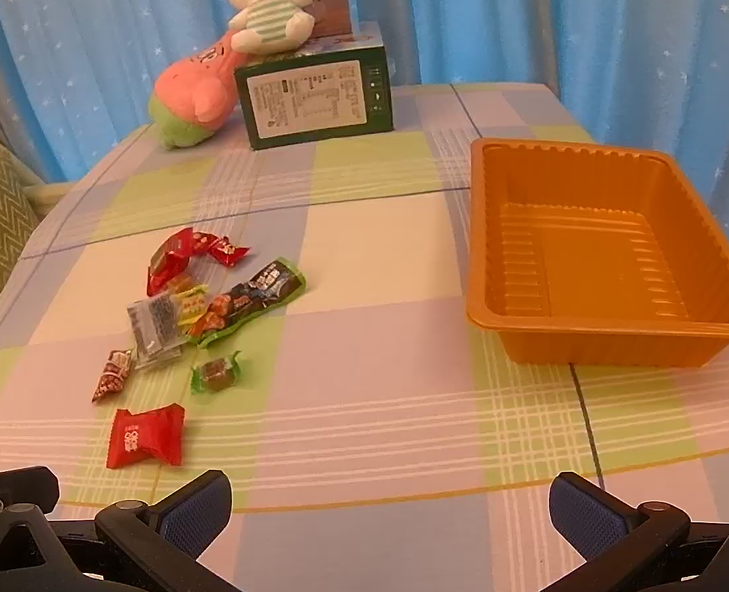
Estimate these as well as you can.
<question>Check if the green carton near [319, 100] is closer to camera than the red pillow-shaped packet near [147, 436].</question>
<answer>No</answer>
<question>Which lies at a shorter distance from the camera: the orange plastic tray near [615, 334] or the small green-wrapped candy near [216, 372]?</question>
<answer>The orange plastic tray</answer>
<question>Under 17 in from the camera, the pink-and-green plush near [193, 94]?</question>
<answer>No</answer>
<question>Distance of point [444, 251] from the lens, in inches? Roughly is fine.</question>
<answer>18 in</answer>
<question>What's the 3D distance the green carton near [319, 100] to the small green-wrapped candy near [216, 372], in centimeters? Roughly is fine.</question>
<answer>43 cm</answer>
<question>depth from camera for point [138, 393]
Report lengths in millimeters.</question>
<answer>362 mm</answer>
